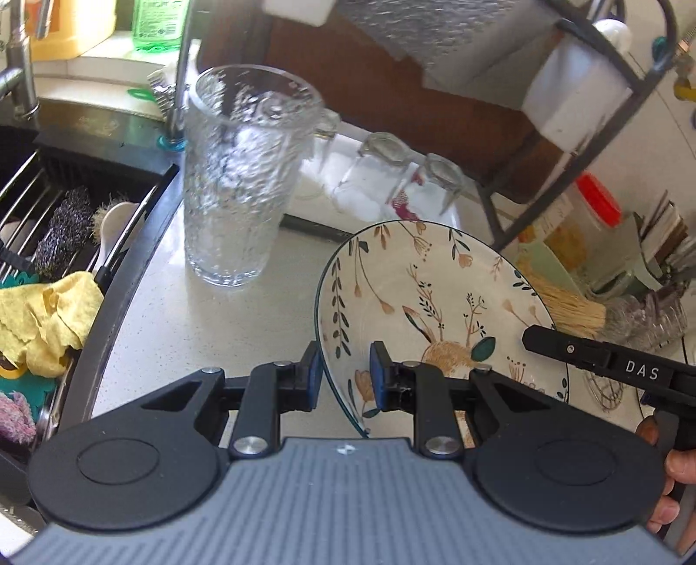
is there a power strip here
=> No.
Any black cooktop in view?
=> No.
In this picture, how far from the camera is the sink?
=> Around 27.9cm.
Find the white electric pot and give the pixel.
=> I can't see the white electric pot here.
From where this photo was taken, how far away is the floral bowl located at [435, 304]?
=> Around 22.3cm.
How far would I have to move to get from the spot at pixel [316, 234] to the spot at pixel [183, 113] in a straight line?
=> Around 20.4cm.
How far into the scene is the spot at pixel [258, 440], counting from the camera?
=> Around 6.1cm.
